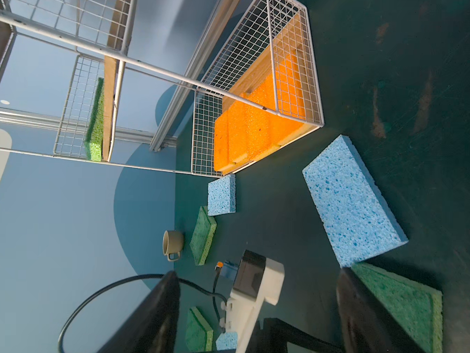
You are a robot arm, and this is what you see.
Operator: how far in front of the tool tip is the light blue sponge at (222, 188), along the approach
[A] 38 centimeters
[B] 20 centimeters
Robot: A
Operator: Sideways, where's the light blue sponge at (222, 188) compared to the fingertips?
[A] 7 centimeters to the right
[B] 7 centimeters to the left
Robot: B
